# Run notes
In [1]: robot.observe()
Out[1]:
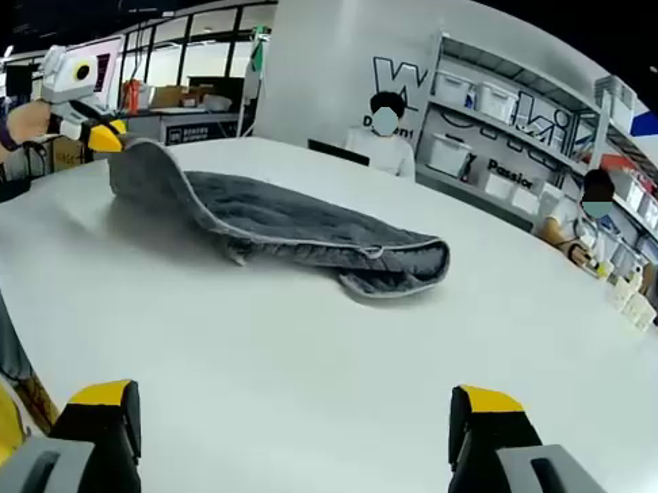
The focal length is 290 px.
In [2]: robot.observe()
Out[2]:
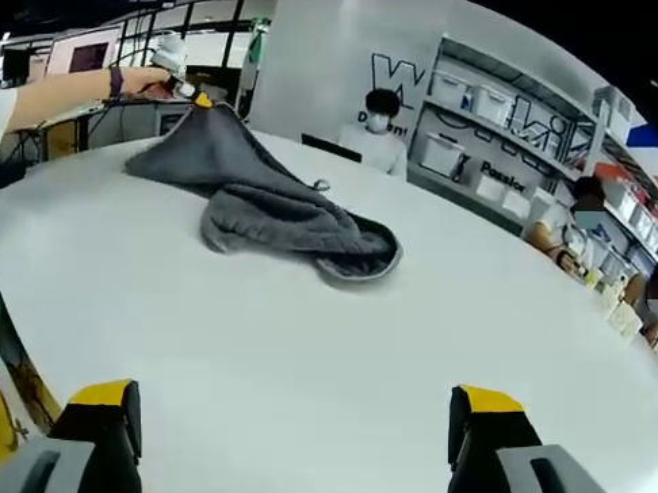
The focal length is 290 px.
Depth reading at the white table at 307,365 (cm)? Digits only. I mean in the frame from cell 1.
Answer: 24.1
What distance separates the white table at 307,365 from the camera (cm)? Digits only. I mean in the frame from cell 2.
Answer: 25.2
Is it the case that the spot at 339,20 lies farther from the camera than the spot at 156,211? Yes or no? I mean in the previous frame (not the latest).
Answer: yes
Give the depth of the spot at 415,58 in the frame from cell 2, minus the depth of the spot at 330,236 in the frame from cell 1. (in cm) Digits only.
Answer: 180.7
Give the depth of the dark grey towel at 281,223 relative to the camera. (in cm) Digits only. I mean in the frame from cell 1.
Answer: 39.7
